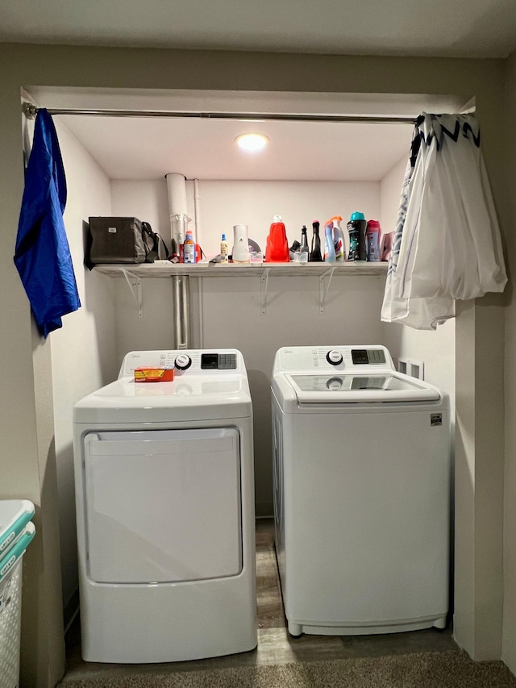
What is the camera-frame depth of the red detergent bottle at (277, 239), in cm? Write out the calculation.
Edge pixels: (277, 215), (277, 263)
Actual size across the view: about 28.6 cm
Size in pixels = 263 - 215 = 48 px
Focal length: about 370 px
Depth = focal length * actual size / size in pixels = 370 * 28.6 / 48 = 220.5 cm
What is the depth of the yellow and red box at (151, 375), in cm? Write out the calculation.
Edge pixels: (133, 375), (174, 375)
Actual size across the view: about 20.7 cm
Size in pixels = 174 - 133 = 41 px
Depth = focal length * actual size / size in pixels = 370 * 20.7 / 41 = 186.8 cm
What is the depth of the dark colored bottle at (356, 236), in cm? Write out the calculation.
Edge pixels: (356, 211), (357, 261)
Actual size across the view: about 29.5 cm
Size in pixels = sqrt((357 - 356)^2 + (261 - 211)^2) = 50 px
Depth = focal length * actual size / size in pixels = 370 * 29.5 / 50 = 218.3 cm
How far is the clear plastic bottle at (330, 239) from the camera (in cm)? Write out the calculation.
Edge pixels: (329, 220), (329, 263)
Actual size across the view: about 25.4 cm
Size in pixels = 263 - 220 = 43 px
Depth = focal length * actual size / size in pixels = 370 * 25.4 / 43 = 218.6 cm
